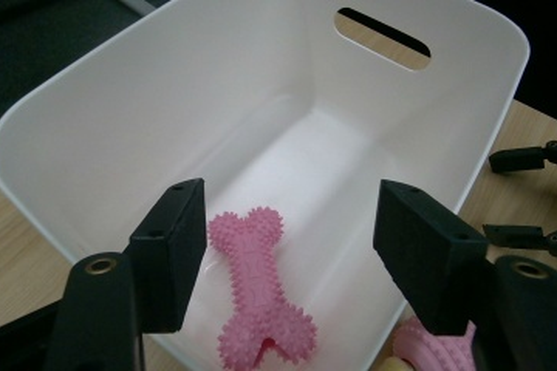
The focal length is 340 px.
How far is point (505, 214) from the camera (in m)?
0.306
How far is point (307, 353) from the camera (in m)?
0.196
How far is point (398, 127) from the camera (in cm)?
30.2
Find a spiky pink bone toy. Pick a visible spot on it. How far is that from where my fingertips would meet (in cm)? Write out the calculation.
Where the fingertips would meet: pixel (287, 208), depth ~ 11.4 cm
Spiky pink bone toy: pixel (268, 325), depth ~ 19.7 cm
Forward = object depth - fingertip depth = 19.7 - 11.4 = 8.3 cm
Right of the fingertips ~ -0.4 cm
Down from the fingertips ~ 7.5 cm
Distance = sqrt(forward**2 + right**2 + down**2) = sqrt(8.3**2 + (-0.4)**2 + 7.5**2) = 11.2 cm
